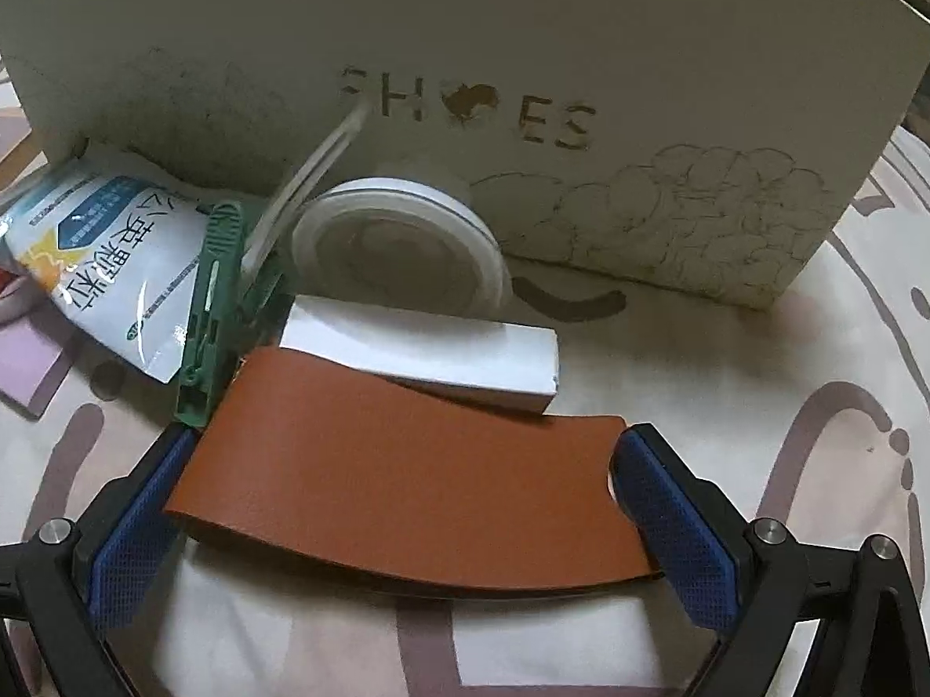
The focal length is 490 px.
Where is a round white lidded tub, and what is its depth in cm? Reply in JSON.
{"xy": [401, 252], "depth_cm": 10.9}
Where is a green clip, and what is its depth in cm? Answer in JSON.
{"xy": [209, 315], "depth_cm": 10.3}
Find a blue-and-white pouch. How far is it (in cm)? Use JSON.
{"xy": [119, 260], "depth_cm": 11.3}
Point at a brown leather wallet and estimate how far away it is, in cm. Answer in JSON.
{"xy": [401, 495], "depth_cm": 8.7}
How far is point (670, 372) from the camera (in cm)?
12.4
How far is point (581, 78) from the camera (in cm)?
9.8
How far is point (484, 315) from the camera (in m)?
0.115
